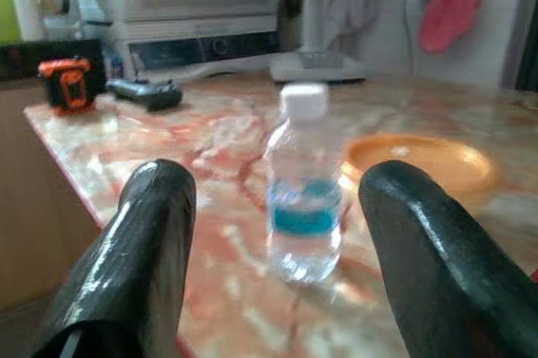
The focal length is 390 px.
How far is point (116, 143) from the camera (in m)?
0.56
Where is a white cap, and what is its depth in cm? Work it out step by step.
Location: (304, 99)
Opposite edges: (280, 101), (327, 101)
Size in the image = 327 - 280 = 47 px
True size ~ 2.9 cm
Depth = focal length * true size / size in the image = 390 * 2.9 / 47 = 24.1 cm
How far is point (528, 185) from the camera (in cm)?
40.6
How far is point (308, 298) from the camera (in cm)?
25.6
